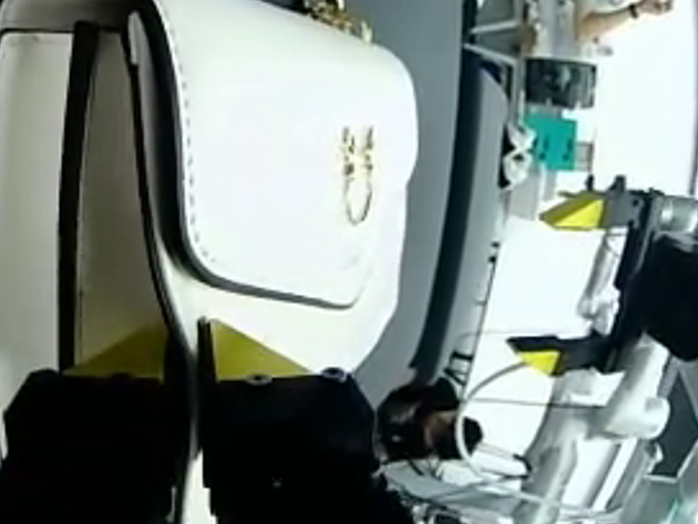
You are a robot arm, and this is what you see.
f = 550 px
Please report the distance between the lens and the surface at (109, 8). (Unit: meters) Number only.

0.085

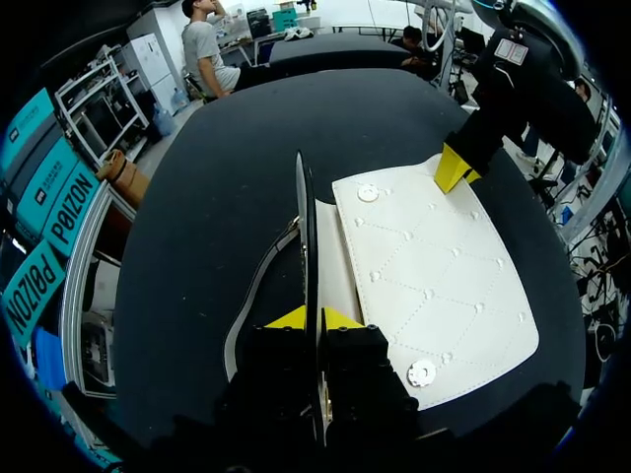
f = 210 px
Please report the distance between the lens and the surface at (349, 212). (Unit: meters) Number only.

0.177

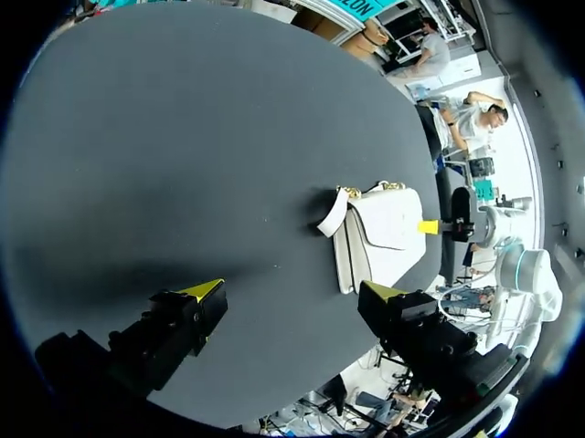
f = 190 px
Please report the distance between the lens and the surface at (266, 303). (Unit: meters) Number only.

0.205

